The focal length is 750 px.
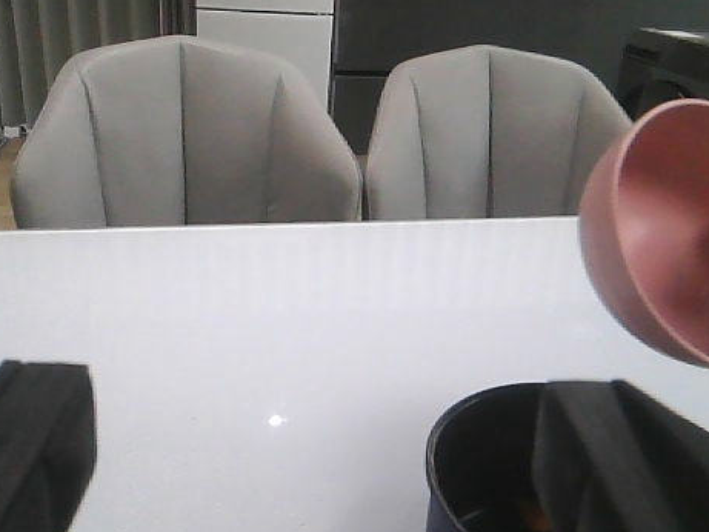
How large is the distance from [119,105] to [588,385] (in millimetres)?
1069

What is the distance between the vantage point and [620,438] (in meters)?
0.092

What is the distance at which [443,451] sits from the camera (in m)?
0.413

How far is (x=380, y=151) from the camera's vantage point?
113.0 cm

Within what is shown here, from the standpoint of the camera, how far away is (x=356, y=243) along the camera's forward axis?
86.6 cm

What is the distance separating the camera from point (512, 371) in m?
0.635

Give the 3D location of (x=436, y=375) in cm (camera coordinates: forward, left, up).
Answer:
(62.0, -6.6, -8.9)

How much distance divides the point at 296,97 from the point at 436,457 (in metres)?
0.821

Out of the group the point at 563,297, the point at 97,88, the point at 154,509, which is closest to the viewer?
the point at 154,509

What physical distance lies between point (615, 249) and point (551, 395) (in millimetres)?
262

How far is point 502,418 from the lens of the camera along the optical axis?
451 mm

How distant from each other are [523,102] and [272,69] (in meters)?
0.413

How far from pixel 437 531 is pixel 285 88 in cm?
87.2

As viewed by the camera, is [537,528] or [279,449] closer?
[537,528]

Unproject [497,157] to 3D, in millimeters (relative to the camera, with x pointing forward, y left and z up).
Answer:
(1253, -236, 179)

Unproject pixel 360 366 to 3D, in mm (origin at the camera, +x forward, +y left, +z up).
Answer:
(624, -5, -83)

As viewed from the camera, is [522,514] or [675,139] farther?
[522,514]

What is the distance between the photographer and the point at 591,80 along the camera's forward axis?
1242 millimetres

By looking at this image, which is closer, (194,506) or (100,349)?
(194,506)

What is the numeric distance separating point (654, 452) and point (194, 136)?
1.105m

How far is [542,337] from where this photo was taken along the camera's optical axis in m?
0.691

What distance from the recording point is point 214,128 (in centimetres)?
113.0

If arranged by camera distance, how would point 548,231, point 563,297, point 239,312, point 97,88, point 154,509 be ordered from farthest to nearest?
point 97,88 > point 548,231 > point 563,297 > point 239,312 > point 154,509
